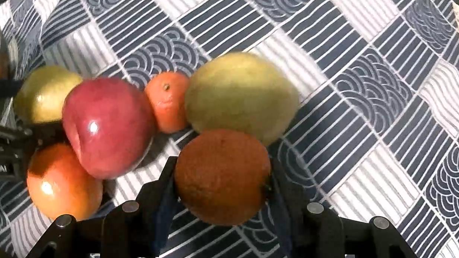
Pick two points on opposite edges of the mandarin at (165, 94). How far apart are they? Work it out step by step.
Real span ~ 4.7 cm
Opposite edges: (164, 132), (167, 71)
Apparent span = sqrt((167 - 164)**2 + (132 - 71)**2) = 61 px
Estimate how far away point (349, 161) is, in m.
0.171
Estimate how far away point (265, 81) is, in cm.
14.0
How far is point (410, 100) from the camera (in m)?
0.175
